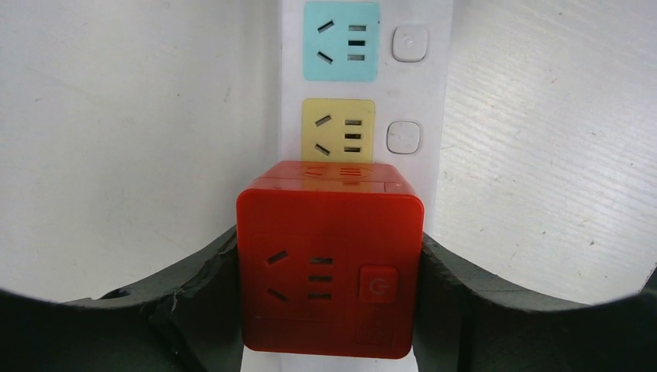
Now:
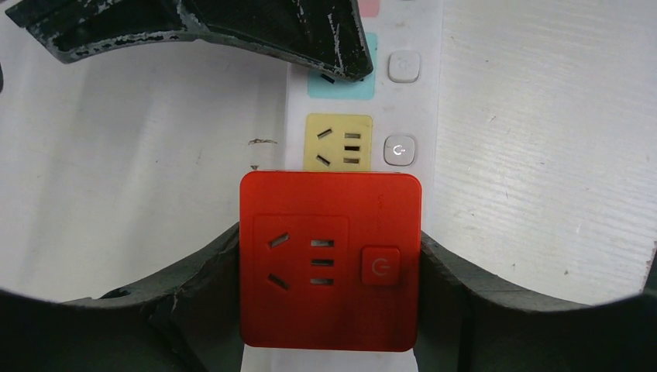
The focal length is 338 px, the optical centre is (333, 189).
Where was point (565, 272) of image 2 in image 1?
[592, 242]
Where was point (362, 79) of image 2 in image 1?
moved
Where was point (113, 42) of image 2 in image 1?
moved
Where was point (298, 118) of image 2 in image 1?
moved
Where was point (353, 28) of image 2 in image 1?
moved
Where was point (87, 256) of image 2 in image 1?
[87, 221]
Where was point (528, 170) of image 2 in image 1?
[574, 141]
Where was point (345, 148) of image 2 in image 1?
moved
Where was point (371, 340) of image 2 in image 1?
moved
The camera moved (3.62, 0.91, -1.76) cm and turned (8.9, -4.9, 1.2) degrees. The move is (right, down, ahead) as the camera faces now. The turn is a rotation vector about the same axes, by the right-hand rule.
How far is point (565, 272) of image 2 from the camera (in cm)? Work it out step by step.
In image 1: (592, 242)
Lens distortion: small
Corrected for the turn = (592, 242) rotated by (-8.9, 4.9, -1.2) degrees = (654, 297)
Parallax in x = 654 - 565 = 89 px
Pixels from centre = 654 - 333 = 321 px
Depth = (focal length · move right - pixels from centre · move ahead) / parallax = (338 · 3.62 - 321 · (-1.76)) / 89 = (1223.56 - (-564.96)) / 89 = 1788.52 / 89 = 20.1 cm
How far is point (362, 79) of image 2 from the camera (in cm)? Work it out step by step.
In image 1: it moved, so can't triangulate
Depth by eye ≈ 16.6 cm
